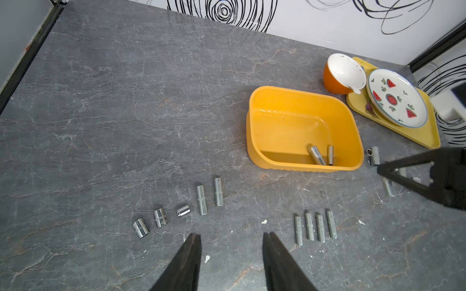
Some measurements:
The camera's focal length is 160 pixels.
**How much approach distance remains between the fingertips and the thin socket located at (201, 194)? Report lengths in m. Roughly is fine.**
0.16 m.

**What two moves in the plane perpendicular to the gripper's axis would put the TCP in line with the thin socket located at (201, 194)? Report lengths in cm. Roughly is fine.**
5 cm left; 12 cm down.

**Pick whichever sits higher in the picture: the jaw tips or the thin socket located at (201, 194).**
The thin socket located at (201, 194).

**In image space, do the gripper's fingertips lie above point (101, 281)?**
Yes.

